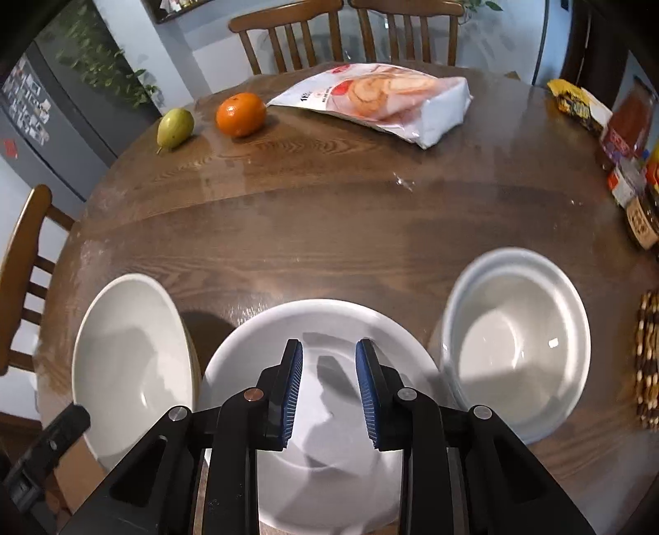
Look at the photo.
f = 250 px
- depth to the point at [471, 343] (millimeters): 133
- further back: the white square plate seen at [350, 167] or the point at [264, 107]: Not in view.
